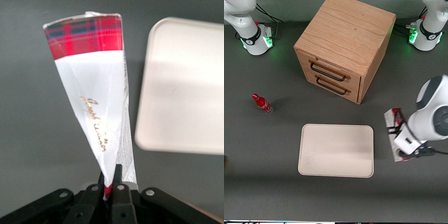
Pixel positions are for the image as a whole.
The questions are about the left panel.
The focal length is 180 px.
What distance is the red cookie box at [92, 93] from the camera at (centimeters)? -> 11.8 cm
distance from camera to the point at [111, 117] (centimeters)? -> 12.2 cm
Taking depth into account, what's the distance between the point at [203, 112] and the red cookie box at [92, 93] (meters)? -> 0.341 m
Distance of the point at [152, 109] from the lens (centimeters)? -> 38.2 cm
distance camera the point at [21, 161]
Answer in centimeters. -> 42.4 cm
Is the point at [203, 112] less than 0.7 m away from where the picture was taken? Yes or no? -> yes
